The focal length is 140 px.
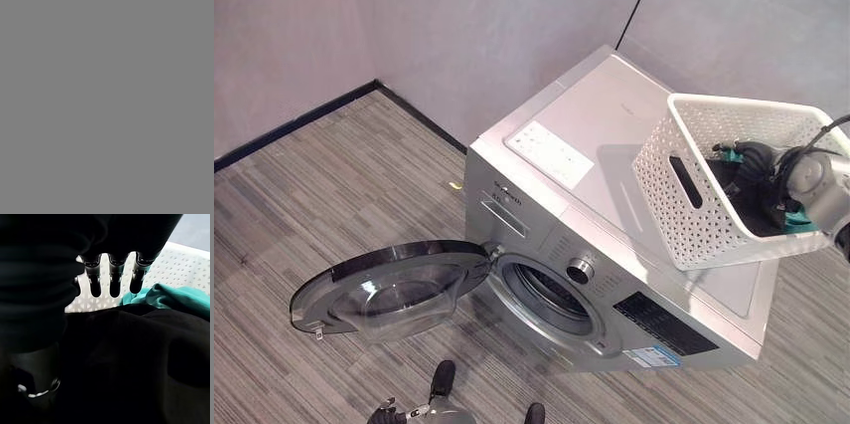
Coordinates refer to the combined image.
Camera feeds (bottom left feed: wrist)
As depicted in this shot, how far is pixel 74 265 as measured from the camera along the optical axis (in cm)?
6.1

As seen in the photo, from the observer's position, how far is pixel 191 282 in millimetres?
299

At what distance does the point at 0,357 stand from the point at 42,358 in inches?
1.69

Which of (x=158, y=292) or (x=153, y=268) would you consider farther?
(x=153, y=268)

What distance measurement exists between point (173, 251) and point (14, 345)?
275mm

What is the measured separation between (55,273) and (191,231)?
45.5cm

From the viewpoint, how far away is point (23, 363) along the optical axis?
68 millimetres

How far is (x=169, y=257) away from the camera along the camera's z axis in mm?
250

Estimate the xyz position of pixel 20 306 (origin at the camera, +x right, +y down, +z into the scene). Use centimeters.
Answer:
(-3.3, -0.5, 5.4)

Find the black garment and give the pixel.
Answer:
(145, 358)

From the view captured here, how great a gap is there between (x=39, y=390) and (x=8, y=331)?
0.133ft

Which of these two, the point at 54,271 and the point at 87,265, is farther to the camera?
the point at 87,265

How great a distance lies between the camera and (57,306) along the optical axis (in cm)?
6.3

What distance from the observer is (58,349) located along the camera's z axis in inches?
2.95

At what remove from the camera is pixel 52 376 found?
78 mm

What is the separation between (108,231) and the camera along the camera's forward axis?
73mm

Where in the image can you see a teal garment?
(189, 302)

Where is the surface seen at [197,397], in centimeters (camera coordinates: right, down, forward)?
(5.5, 4.6, 8.1)

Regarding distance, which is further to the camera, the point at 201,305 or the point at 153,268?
the point at 153,268
